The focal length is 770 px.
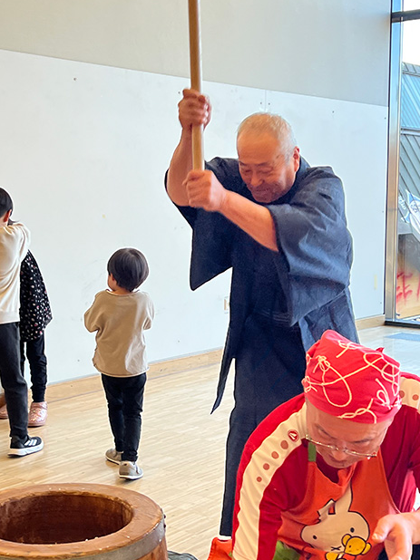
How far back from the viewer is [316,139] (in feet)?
19.6

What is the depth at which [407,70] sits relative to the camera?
22.5 ft

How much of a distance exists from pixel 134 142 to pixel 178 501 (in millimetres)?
2337

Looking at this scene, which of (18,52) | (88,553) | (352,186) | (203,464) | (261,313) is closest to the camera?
(88,553)

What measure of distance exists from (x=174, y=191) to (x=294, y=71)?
430cm

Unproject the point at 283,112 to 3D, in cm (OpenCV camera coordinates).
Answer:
(54, -123, 564)

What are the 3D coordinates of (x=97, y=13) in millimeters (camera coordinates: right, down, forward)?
(-627, -1489, 4233)

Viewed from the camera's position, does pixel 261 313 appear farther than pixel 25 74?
No

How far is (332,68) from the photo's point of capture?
6147 millimetres

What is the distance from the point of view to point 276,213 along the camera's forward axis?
5.14ft

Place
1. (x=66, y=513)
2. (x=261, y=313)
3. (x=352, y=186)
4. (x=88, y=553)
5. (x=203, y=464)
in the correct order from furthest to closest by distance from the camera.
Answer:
(x=352, y=186)
(x=203, y=464)
(x=261, y=313)
(x=66, y=513)
(x=88, y=553)

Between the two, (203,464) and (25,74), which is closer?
(203,464)

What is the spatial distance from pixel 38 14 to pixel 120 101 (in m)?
0.69

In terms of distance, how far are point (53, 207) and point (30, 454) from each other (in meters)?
1.37

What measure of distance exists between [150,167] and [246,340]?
9.69 feet

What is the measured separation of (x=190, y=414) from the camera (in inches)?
157

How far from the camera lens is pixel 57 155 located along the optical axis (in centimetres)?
408

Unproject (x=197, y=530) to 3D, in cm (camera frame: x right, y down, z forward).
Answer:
(-4, 84, 260)

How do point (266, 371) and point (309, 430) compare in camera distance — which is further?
point (266, 371)

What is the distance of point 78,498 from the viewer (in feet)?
4.80

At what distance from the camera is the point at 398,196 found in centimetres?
694

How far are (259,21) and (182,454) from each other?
10.9 feet

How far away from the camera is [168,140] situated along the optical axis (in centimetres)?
471
